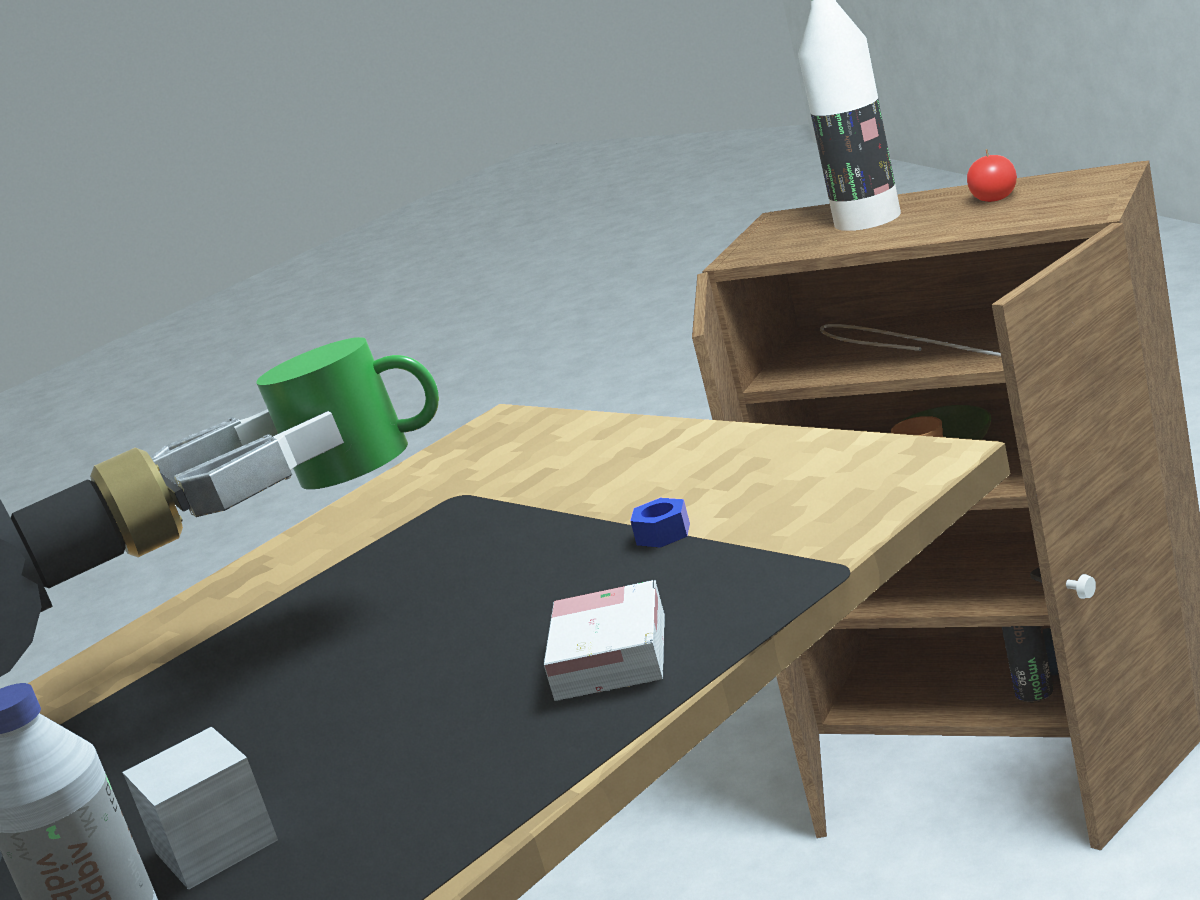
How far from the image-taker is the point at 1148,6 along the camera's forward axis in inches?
159.63

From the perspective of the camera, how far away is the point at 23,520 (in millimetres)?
1170

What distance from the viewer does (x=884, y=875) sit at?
2.164 metres

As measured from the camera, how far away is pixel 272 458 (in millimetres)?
1180

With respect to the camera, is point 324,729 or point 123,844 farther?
point 324,729

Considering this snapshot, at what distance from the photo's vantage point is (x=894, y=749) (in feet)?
7.933

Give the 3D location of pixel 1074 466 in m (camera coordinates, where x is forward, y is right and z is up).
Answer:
(1.978, 0.541, -0.019)

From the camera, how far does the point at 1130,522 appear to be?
2076mm

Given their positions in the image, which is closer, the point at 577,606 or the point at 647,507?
the point at 577,606

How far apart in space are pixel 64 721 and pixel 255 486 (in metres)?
0.243

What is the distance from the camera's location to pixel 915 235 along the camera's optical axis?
2.166 metres

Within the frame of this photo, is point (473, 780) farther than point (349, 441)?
No

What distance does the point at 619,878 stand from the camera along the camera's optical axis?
90.60 inches

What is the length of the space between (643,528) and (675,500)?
0.037 m

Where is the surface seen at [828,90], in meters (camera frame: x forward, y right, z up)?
(2.190, 0.289, 0.454)

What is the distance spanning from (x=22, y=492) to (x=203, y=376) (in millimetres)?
781

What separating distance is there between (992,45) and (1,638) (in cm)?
407.3
